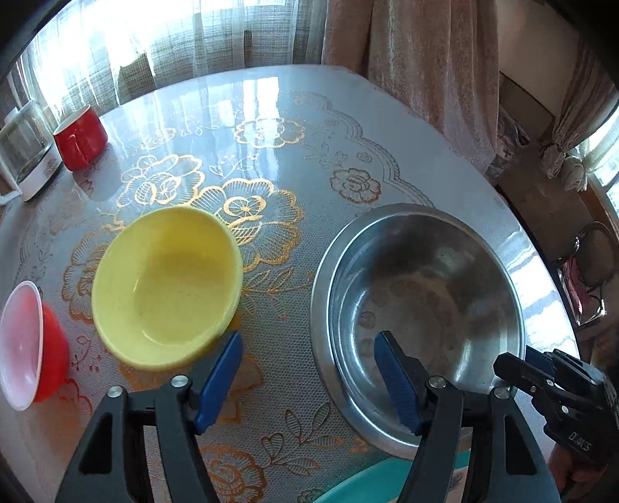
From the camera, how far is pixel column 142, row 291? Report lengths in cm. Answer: 15.7 cm.
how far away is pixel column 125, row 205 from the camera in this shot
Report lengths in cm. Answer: 20.1 cm.
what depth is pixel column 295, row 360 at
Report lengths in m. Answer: 0.158 m.
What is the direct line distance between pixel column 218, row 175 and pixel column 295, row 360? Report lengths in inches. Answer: 7.9 in.
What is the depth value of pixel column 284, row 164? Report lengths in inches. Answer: 9.7 in.
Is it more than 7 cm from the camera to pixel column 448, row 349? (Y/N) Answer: Y.
